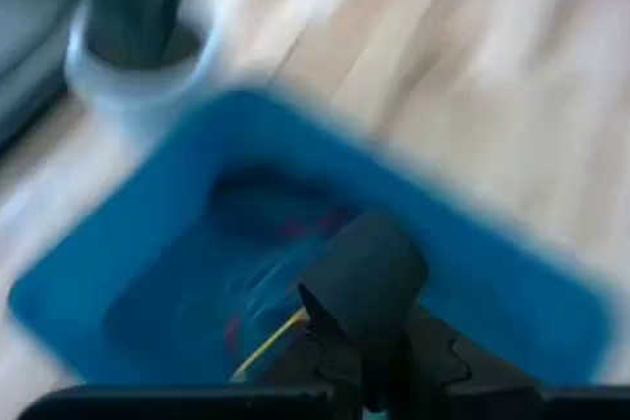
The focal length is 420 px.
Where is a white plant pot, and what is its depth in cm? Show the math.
Position in the image: (138, 99)
Edge pixels: (65, 60), (211, 90)
Size in the image = sqrt((211 - 65)^2 + (90 - 60)^2) = 149 px
Actual size: about 9.1 cm
Distance = focal length * actual size / size in the image = 420 * 9.1 / 149 = 25.7 cm
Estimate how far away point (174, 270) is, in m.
0.286
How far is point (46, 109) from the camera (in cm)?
34.3
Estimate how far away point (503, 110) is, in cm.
35.5
